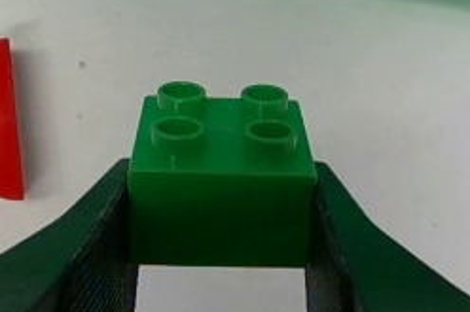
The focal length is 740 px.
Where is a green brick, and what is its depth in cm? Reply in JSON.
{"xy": [222, 178], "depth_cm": 12.5}
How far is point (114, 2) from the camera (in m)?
0.335
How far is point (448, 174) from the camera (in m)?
0.376
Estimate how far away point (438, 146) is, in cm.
37.6
